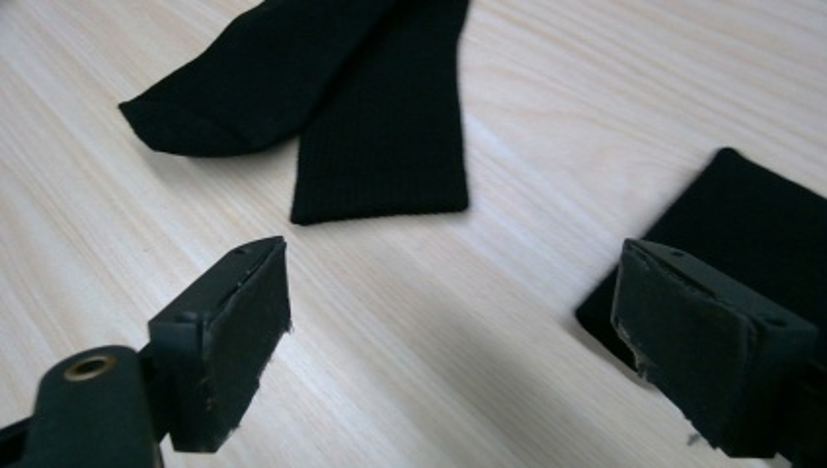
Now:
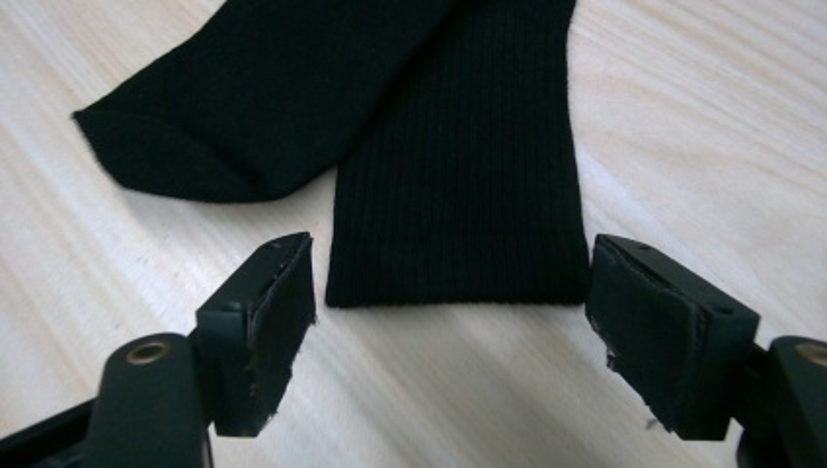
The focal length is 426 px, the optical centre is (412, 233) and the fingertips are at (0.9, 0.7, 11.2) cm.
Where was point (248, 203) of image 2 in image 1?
[237, 156]
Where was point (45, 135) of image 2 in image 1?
[93, 128]
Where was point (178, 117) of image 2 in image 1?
[189, 108]
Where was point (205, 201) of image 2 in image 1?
[208, 157]
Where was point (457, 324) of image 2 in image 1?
[382, 232]
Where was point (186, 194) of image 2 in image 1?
[195, 151]
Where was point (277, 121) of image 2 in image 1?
[258, 105]
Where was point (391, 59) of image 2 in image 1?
[336, 61]
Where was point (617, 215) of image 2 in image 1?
[490, 154]
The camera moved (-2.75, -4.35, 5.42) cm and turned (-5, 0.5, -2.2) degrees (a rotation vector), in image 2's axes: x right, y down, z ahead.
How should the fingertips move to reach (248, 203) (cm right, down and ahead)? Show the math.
In image 1: (237, 156)
Lens distortion: small
Without the rotation = (237, 156) rotated by (5, -0.5, 2.2) degrees = (233, 110)
Shift in y = 110 − 203 = -93 px
Pixels from centre = 110 − 233 = -123 px
Depth = (focal length × move down − pixels from centre × move ahead) / shift = (426 × (-4.35) − (-123) × 5.42) / (-93) = (-1853.1 − (-666.66)) / (-93) = -1186.44 / (-93) = 12.8 cm
Right of the camera = (x − centre x) × depth / focal length = (248 − 412) × 12.8 / 426 = -4.9 cm
Down from the camera = (y − centre y) × depth / focal length = (203 − 233) × 12.8 / 426 = -0.9 cm
From the fingertips = (right, down, depth) − fingertips = (-4.9, -0.9, 12.8) − (0.9, 0.7, 11.2) = (-5.8, -1.6, 1.6) cm
If I closed now, would that point be between the fingertips? no
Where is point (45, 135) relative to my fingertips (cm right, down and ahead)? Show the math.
In image 1: (93, 128)
Lens distortion: small
Without the rotation = (93, 128) rotated by (5, -0.5, 2.2) degrees = (83, 74)
Shift in y = 74 − 135 = -61 px
Pixels from centre = 74 − 233 = -159 px
Depth = (focal length × move down − pixels from centre × move ahead) / shift = (426 × (-4.35) − (-159) × 5.42) / (-61) = (-1853.1 − (-861.78)) / (-61) = -991.32 / (-61) = 16.3 cm
Right of the camera ≈ -14.2 cm
Down from the camera ≈ -3.8 cm
From the fingertips = (right, down, depth) − fingertips = (-14.2, -3.8, 16.3) − (0.9, 0.7, 11.2) = (-15.1, -4.5, 5.1) cm
If I closed now, would that point be between the fingertips? no
